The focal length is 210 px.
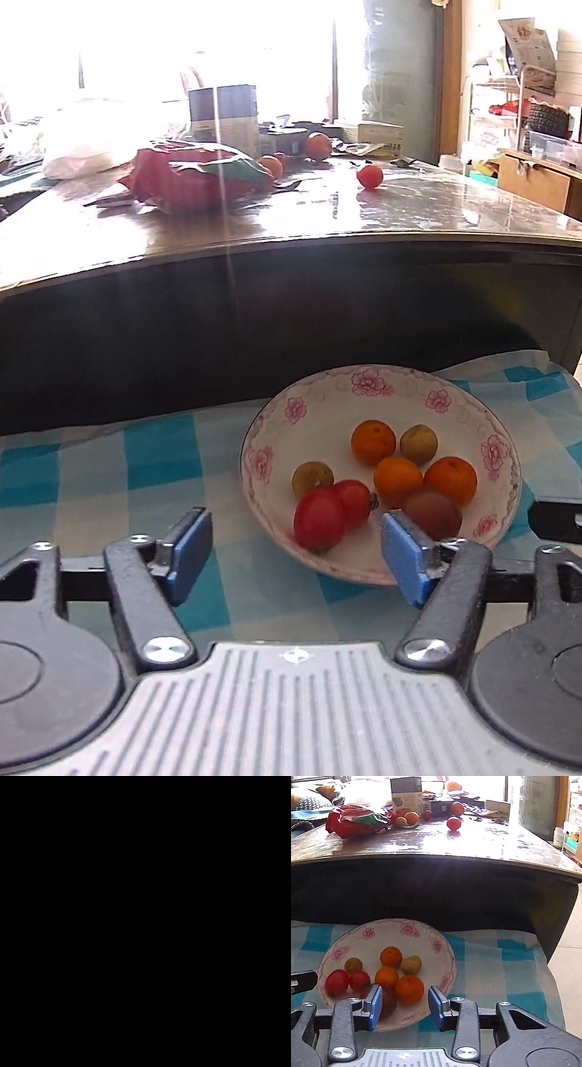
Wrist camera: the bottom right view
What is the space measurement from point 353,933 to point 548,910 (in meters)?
0.31

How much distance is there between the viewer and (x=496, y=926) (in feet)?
1.11

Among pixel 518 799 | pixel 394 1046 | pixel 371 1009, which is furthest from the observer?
pixel 518 799

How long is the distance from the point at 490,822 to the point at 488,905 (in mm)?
344

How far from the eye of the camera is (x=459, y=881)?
11.45 inches

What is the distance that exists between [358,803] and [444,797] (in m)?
0.41

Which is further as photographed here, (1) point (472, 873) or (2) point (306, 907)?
(2) point (306, 907)

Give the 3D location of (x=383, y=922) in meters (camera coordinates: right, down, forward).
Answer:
(-0.082, 0.001, 0.322)

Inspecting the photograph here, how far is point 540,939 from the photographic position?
1.131 feet

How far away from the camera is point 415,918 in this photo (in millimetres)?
338

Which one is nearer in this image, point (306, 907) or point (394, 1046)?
point (394, 1046)

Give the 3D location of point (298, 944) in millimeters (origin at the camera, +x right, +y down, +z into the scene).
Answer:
(-246, 37, 320)

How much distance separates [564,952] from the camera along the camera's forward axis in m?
0.74

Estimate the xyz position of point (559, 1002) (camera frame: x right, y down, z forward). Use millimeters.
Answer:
(177, 107, 245)

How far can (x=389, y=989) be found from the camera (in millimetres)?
235

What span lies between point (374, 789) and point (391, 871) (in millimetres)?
689

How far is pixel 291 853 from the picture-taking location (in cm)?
30.7

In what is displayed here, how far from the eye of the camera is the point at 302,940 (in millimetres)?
325

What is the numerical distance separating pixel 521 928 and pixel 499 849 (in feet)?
0.44

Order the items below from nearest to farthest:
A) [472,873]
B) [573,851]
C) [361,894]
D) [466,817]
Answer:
[472,873]
[361,894]
[466,817]
[573,851]

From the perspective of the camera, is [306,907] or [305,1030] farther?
[306,907]

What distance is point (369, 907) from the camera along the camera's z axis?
1.078 feet

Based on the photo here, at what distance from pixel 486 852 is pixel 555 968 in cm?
60.4
